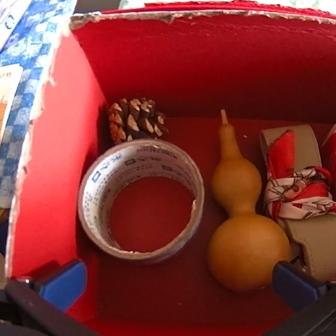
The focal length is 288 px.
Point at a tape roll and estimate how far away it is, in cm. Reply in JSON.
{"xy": [141, 202], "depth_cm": 24.4}
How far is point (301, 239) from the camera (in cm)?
19.5
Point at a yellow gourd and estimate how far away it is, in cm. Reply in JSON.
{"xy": [241, 214], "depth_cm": 19.6}
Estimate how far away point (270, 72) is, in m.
0.196
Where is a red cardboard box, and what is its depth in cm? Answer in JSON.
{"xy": [50, 152], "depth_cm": 14.3}
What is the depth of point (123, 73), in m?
0.204
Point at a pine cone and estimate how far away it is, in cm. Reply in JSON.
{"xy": [136, 122], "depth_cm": 21.7}
